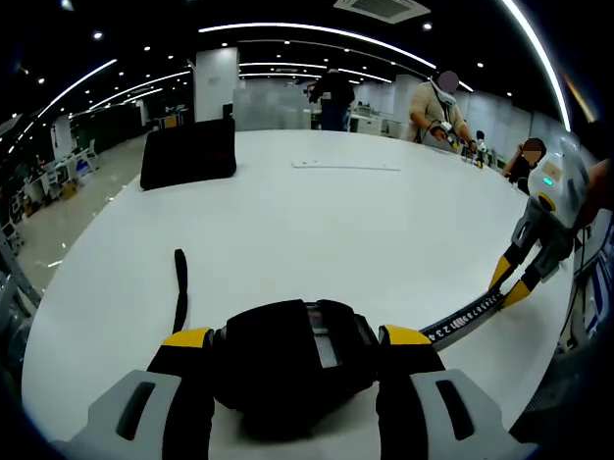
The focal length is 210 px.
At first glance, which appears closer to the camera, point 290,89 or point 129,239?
point 129,239

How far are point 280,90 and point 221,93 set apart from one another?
3.691 m

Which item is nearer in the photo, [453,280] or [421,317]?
[421,317]

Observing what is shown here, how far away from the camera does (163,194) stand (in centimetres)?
34.1

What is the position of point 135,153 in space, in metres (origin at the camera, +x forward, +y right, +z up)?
(3.198, -3.776, 1.726)

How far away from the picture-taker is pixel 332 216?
1.027 feet

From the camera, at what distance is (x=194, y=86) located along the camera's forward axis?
130.98 inches

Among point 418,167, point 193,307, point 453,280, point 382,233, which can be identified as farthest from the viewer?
point 418,167

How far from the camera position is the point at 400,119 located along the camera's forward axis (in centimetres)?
514.1

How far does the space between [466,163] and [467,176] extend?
475 mm

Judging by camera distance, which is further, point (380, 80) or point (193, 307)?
point (380, 80)

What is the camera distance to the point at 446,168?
2.360 ft

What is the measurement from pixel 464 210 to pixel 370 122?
3.448m

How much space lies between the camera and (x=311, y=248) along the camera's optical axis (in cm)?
25.1

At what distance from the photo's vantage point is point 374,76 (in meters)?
4.859

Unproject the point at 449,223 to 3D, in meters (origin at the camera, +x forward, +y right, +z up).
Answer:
(0.329, 0.272, 0.014)

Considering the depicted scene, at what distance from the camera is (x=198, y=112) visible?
3671 millimetres

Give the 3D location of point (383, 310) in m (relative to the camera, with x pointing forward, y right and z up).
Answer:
(0.183, 0.075, -0.078)

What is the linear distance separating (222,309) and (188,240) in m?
0.119

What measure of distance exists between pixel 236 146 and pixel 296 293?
626 millimetres

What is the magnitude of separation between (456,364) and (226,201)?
0.381 meters

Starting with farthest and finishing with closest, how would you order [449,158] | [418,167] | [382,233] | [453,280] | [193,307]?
[449,158]
[418,167]
[382,233]
[453,280]
[193,307]

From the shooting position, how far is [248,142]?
707mm
